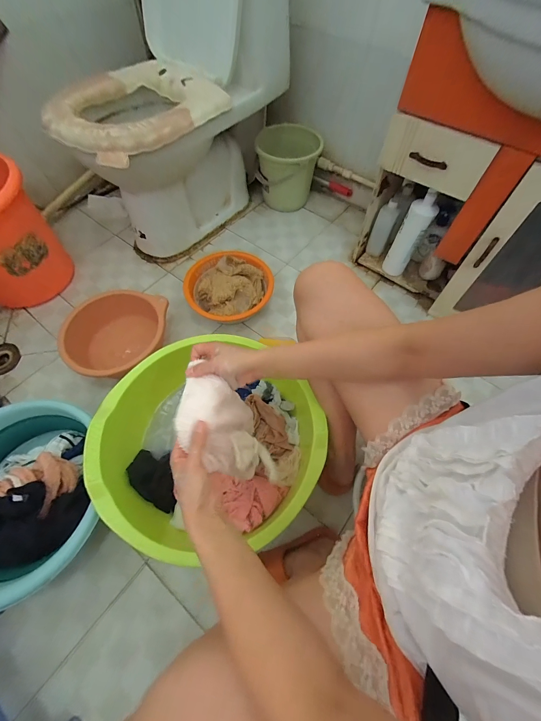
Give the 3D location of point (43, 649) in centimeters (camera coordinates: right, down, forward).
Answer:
(-44.2, 56.2, 53.8)

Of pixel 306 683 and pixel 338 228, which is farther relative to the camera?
pixel 338 228

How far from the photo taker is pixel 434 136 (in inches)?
22.90

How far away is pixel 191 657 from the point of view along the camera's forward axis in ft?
0.979

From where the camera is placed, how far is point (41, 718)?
48.7cm

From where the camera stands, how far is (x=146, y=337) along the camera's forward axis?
34.70 inches

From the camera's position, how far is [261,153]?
3.002 ft

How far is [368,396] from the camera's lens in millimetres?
471

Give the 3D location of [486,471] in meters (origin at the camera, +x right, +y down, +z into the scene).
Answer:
(0.175, 0.090, 0.224)

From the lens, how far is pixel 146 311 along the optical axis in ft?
2.808

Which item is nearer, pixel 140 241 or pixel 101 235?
pixel 140 241

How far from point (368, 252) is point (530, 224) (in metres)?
0.462

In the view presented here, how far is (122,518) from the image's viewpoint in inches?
18.55

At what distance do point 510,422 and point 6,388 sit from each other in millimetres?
1079

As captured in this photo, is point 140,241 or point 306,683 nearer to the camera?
point 306,683

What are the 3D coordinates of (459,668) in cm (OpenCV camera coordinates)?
(13.5, 22.0, 19.8)

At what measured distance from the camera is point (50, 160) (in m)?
1.004

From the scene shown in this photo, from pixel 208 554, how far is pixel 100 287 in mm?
933

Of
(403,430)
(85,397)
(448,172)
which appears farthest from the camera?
(85,397)

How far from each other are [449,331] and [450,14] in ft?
1.886

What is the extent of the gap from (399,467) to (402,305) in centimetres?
69.2

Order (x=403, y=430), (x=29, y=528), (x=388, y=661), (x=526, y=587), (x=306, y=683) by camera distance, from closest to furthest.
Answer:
(x=526, y=587)
(x=306, y=683)
(x=388, y=661)
(x=403, y=430)
(x=29, y=528)

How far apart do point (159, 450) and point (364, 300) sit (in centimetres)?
54.7
